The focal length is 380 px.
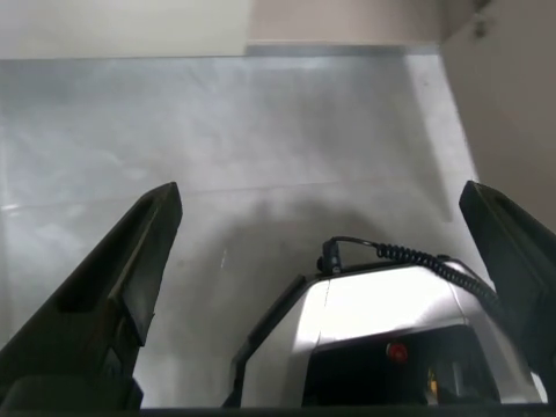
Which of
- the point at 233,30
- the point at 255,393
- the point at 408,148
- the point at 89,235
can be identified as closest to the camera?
the point at 255,393

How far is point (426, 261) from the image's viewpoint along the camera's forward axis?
1.759 feet

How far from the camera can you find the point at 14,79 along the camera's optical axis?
0.710 metres

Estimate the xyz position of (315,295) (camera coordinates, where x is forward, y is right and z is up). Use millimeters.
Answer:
(523, 53, -121)

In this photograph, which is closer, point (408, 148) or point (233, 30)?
point (233, 30)

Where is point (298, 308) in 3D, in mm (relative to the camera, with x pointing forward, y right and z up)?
(520, 28, -138)

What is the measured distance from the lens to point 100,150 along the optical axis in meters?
0.730

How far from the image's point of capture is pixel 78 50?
0.600 m

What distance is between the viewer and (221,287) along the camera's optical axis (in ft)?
2.455

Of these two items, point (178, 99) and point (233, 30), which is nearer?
point (233, 30)

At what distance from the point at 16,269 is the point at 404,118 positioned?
82.7 cm

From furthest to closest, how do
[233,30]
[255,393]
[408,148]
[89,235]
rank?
[408,148] → [89,235] → [233,30] → [255,393]

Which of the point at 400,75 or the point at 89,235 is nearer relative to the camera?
the point at 89,235

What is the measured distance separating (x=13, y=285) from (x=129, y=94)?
1.346 feet

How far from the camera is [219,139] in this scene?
2.515 feet

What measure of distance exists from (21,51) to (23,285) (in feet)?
1.312

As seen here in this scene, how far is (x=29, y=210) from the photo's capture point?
27.79 inches

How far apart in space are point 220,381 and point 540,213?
0.639m

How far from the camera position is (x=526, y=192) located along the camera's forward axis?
570mm

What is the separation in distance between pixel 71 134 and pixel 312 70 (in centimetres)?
49.5

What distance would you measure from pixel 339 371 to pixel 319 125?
1.605 feet

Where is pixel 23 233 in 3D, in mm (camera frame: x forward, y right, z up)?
(702, -462, -45)

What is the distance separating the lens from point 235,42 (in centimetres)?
62.6
